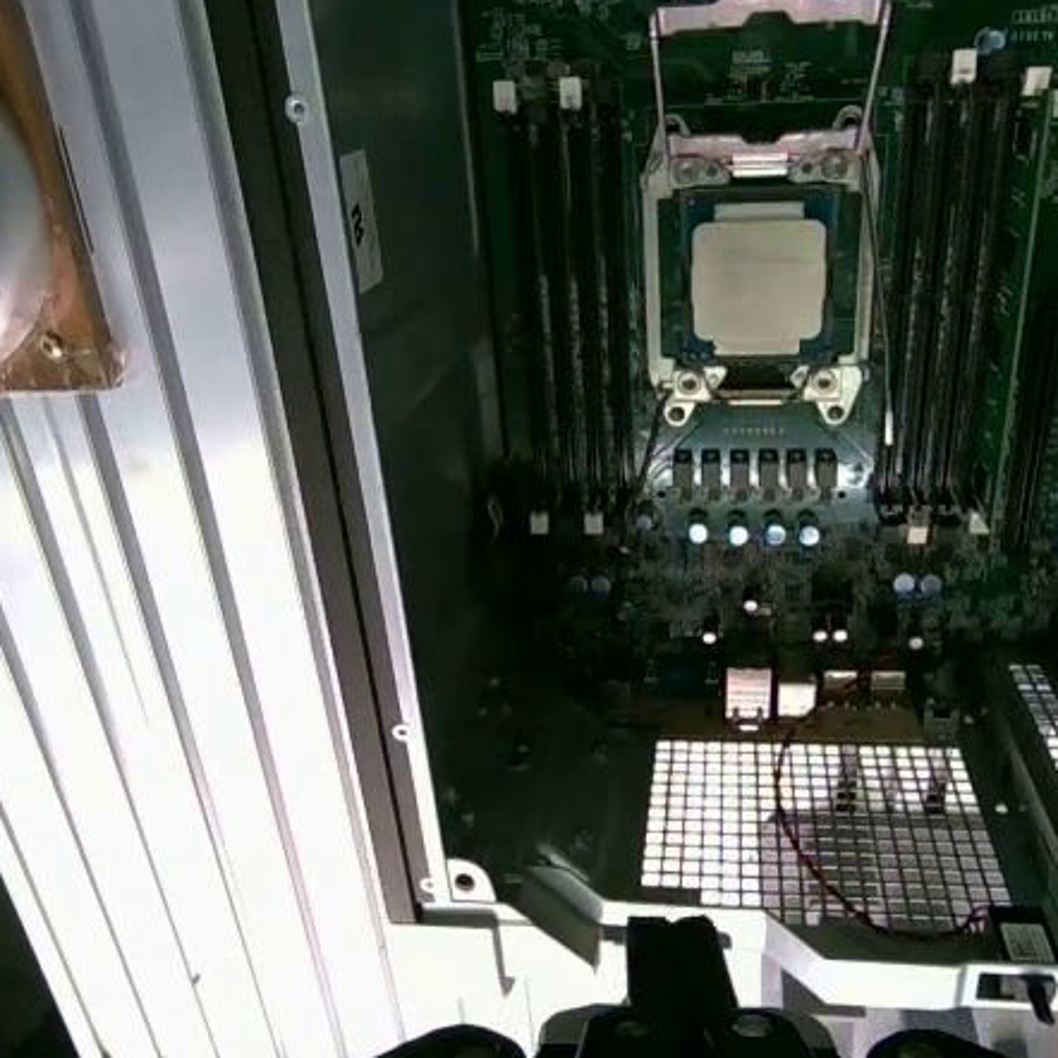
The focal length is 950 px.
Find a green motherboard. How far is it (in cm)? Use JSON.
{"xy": [1037, 590], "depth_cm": 35.6}
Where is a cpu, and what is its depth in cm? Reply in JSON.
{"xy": [757, 286], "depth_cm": 31.1}
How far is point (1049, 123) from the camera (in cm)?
26.0
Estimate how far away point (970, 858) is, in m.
0.292
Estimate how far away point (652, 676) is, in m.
0.388
